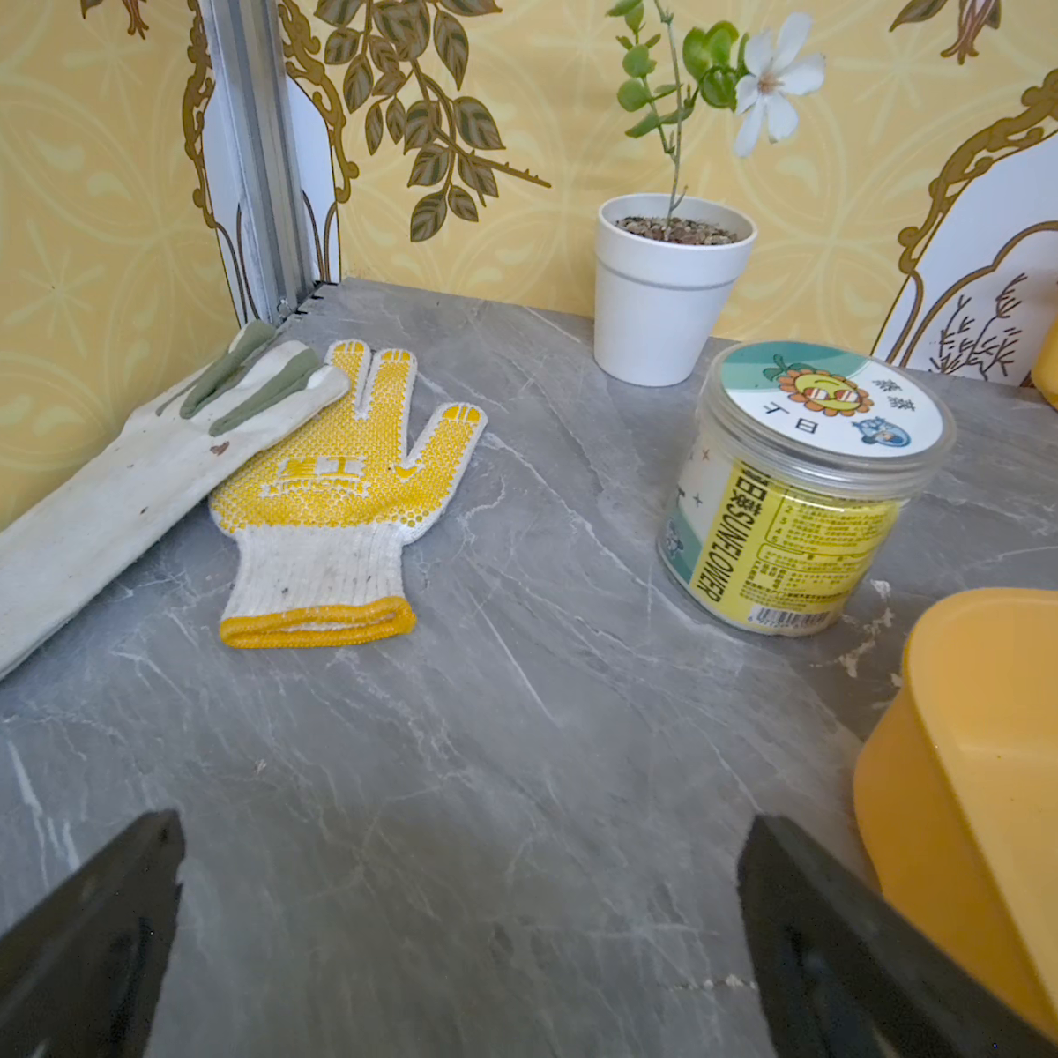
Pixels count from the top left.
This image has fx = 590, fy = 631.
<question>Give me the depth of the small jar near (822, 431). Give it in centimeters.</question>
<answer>19.3 cm</answer>
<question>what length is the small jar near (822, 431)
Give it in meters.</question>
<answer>0.107 m</answer>
